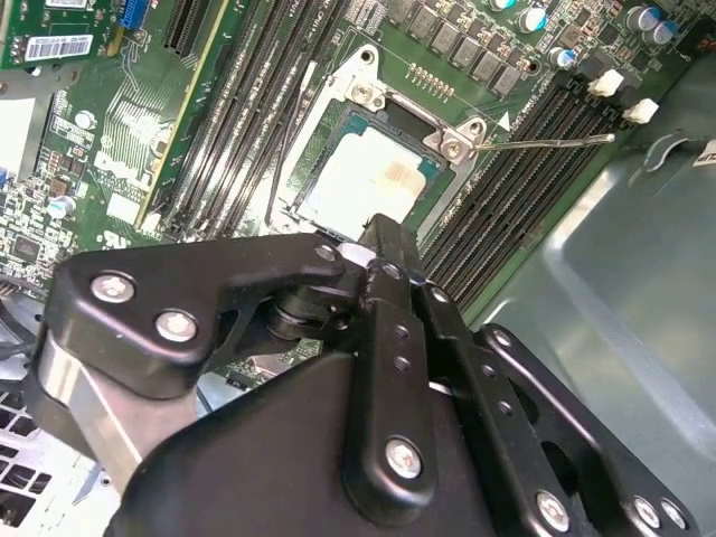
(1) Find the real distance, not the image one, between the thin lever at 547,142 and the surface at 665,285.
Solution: ~0.079 meters
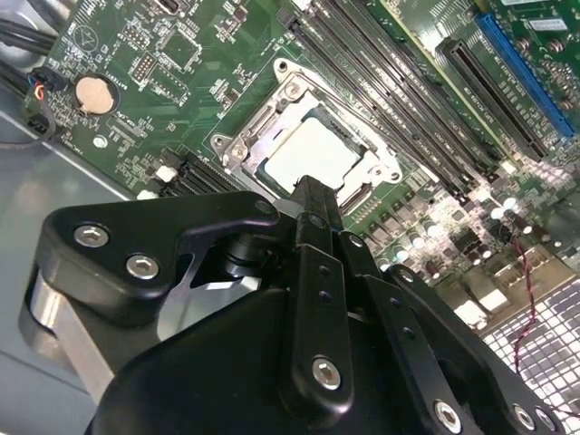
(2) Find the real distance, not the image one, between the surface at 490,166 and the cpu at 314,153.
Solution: ~0.105 meters
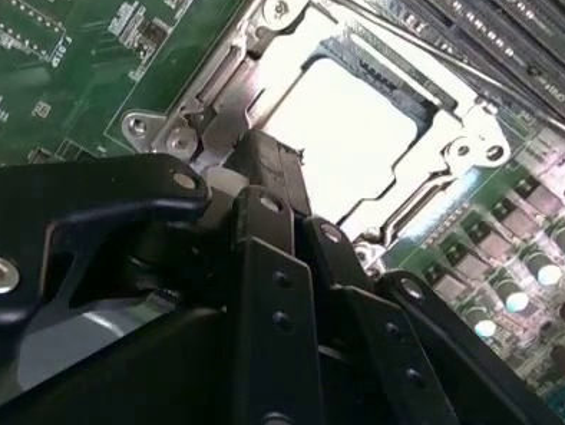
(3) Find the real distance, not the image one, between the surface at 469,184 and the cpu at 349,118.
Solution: ~0.052 meters
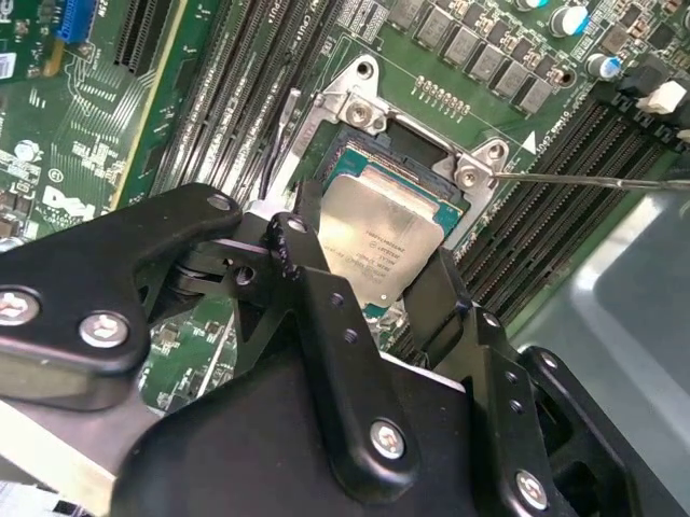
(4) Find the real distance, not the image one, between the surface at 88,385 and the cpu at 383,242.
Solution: ~0.103 meters
